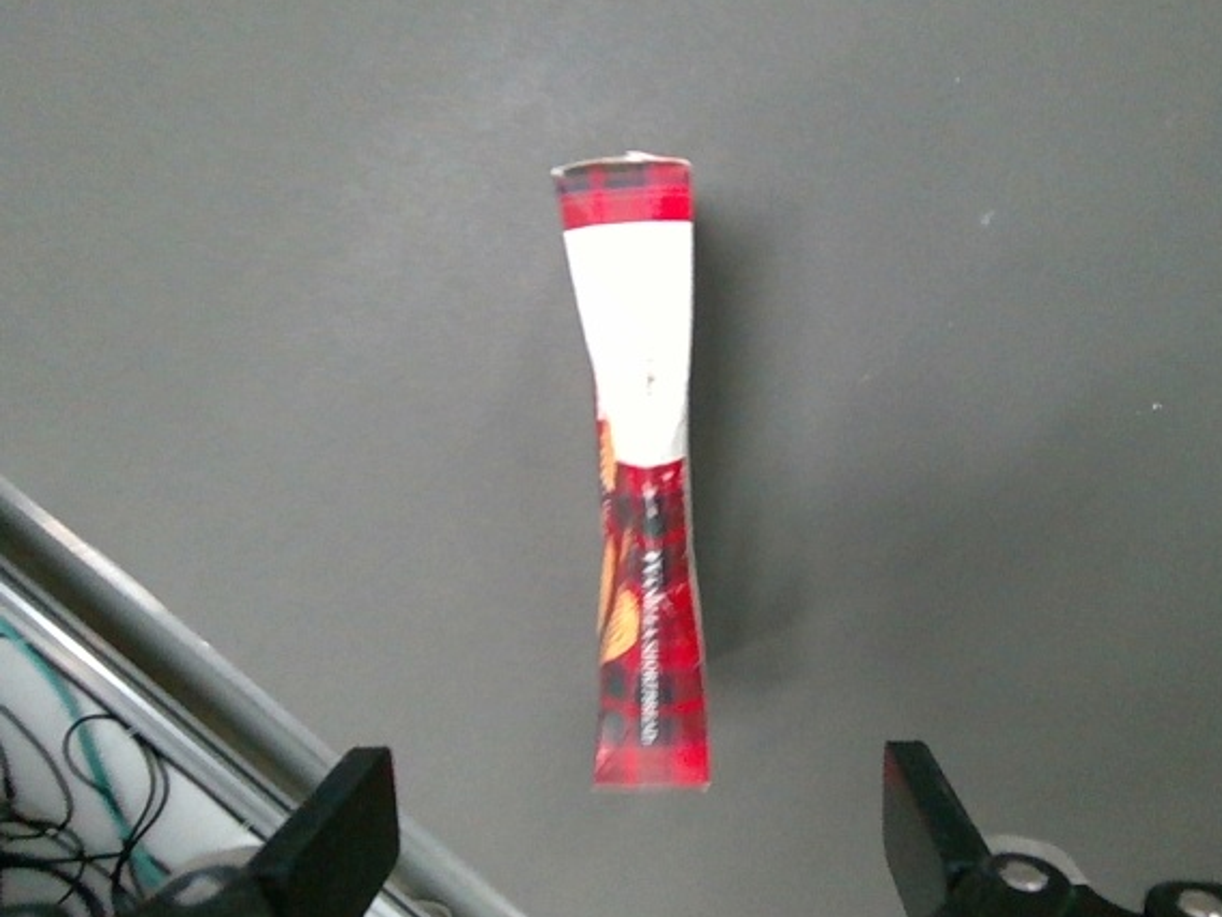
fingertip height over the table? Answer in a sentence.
I'd estimate 22.0 cm.
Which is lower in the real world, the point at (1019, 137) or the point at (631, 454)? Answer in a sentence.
It's the point at (1019, 137).
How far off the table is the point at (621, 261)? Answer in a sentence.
Its height is 10.8 cm.
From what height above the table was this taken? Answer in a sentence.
It's 36.8 cm up.
